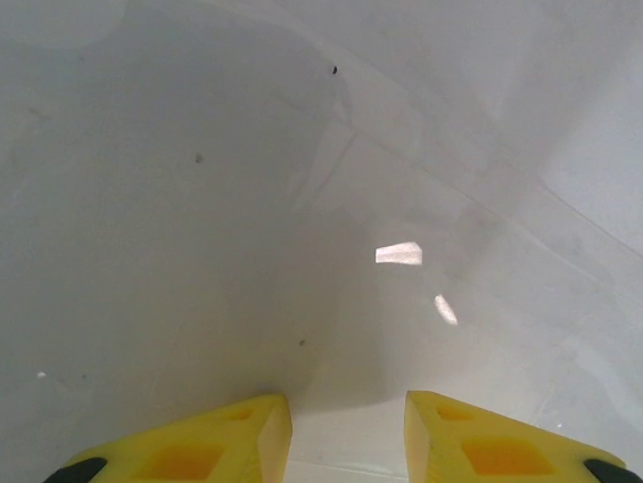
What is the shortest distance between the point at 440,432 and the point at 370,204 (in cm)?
4.0

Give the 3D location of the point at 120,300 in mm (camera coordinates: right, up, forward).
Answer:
(-33, -10, 75)

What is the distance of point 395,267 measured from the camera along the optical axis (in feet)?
0.286

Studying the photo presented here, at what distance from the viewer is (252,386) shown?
0.087 meters

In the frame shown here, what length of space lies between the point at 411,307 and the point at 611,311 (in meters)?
0.057

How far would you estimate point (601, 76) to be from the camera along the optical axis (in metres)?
0.087

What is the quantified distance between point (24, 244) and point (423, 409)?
0.230 ft

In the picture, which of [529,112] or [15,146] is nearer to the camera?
[15,146]

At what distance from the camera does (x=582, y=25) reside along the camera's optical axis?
0.082m

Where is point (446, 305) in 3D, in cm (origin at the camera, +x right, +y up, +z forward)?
(2.7, -1.4, 9.4)

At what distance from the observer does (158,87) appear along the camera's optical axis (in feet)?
0.219

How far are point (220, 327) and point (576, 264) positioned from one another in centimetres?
8.0

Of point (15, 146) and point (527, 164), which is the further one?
point (527, 164)

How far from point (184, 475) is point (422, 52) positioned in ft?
0.258

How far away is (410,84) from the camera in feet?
0.252

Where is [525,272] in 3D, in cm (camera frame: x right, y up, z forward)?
(4.5, -0.7, 9.7)

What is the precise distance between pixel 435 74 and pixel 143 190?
0.172 feet

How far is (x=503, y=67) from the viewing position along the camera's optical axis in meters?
0.081

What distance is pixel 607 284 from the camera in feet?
0.345

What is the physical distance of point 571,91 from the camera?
0.282 feet
